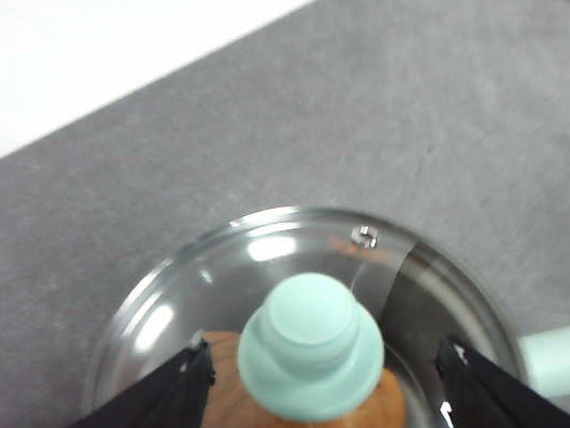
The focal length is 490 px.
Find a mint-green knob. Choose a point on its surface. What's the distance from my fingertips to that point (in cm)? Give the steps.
Where the fingertips would meet: pixel (330, 353), depth ≈ 12.3 cm
Mint-green knob: pixel (312, 343), depth ≈ 14.7 cm
Forward = object depth - fingertip depth = 14.7 - 12.3 = 2.4 cm
Right of the fingertips ≈ -0.5 cm
Down from the fingertips ≈ 0.3 cm
Straight-line distance = sqrt(forward^2 + right^2 + down^2) = sqrt(2.4^2 + (-0.5)^2 + 0.3^2) = 2.5 cm
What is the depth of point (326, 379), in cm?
15.7
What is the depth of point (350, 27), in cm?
61.6
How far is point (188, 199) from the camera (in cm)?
43.1
